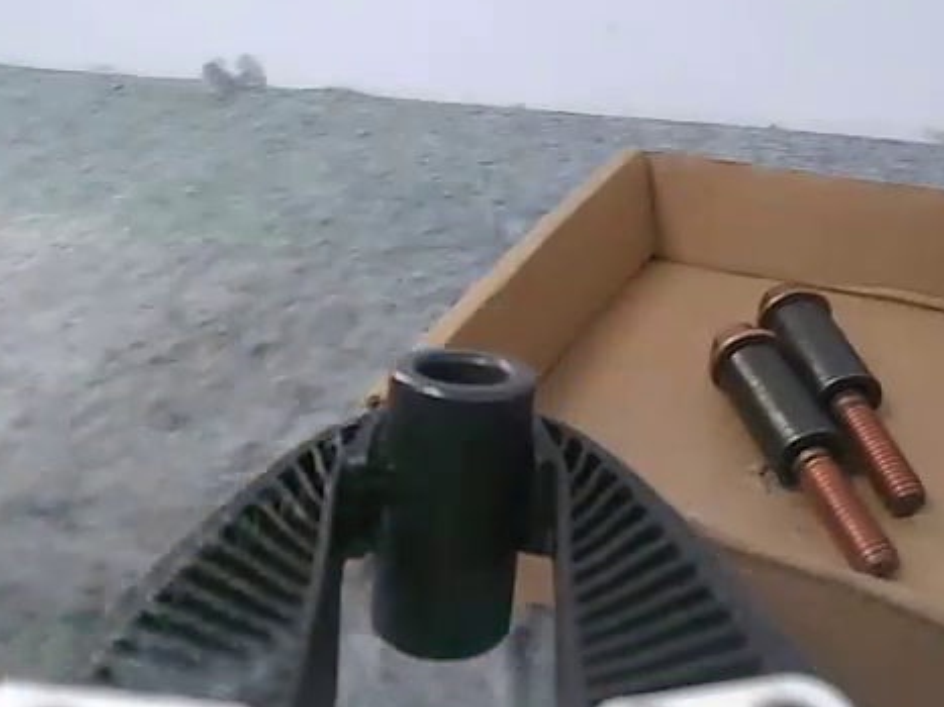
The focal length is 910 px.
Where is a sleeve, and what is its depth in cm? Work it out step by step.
Location: (451, 528)
Edge pixels: (380, 501), (533, 507)
Size in pixels = sqrt((533 - 380)^2 + (507 - 501)^2) = 153 px
True size: about 1.9 cm
Depth = focal length * true size / size in pixels = 910 * 1.9 / 153 = 11.3 cm
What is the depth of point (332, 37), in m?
0.502
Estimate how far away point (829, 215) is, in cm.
29.0
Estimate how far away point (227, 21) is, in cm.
52.5
